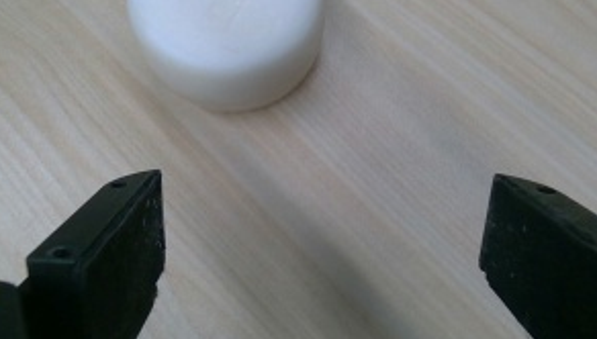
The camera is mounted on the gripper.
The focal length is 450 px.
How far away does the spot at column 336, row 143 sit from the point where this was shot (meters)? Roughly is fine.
approx. 0.17m
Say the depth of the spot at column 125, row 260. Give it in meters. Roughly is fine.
approx. 0.08m
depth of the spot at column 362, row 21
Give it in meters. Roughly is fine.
approx. 0.18m
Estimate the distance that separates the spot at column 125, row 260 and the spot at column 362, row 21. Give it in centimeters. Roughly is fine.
approx. 14cm
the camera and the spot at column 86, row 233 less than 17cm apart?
yep
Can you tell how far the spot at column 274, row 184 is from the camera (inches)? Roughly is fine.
approx. 6in
